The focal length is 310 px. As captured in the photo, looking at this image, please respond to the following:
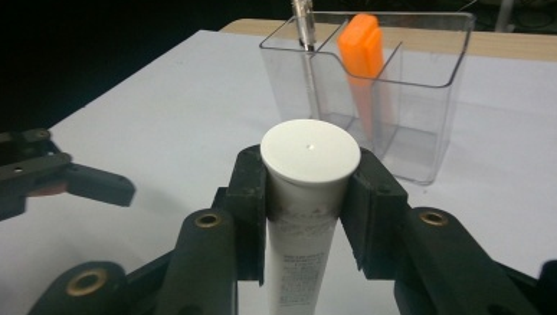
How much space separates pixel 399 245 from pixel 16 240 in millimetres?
345

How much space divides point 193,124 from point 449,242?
0.33 m

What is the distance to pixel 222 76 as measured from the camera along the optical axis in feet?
1.38

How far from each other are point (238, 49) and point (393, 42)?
0.29 metres

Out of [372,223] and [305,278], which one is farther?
[305,278]

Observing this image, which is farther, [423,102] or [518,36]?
[518,36]

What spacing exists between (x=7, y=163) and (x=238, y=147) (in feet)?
0.57

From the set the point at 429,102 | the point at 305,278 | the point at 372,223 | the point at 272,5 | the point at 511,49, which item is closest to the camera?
the point at 372,223

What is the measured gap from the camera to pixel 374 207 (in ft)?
0.25

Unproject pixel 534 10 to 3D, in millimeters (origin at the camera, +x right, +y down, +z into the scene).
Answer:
(1332, -764, 1613)

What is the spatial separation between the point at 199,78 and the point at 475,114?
13.10 inches

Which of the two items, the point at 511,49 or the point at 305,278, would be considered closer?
the point at 305,278

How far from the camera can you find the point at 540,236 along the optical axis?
0.612ft

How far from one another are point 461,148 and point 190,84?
1.089ft

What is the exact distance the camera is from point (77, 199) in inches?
12.11

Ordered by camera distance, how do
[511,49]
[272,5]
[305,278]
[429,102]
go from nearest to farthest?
[305,278]
[429,102]
[511,49]
[272,5]

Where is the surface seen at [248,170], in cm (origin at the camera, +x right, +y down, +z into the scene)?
(-0.8, 0.4, 8.7)

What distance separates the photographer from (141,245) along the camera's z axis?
0.25 m

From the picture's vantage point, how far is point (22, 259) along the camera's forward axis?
10.49 inches

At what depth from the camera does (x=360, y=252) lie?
3.22 inches

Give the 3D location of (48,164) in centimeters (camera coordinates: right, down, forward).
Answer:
(-13.6, 0.4, 18.2)

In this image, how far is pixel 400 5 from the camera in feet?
6.07

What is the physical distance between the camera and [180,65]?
1.569 feet
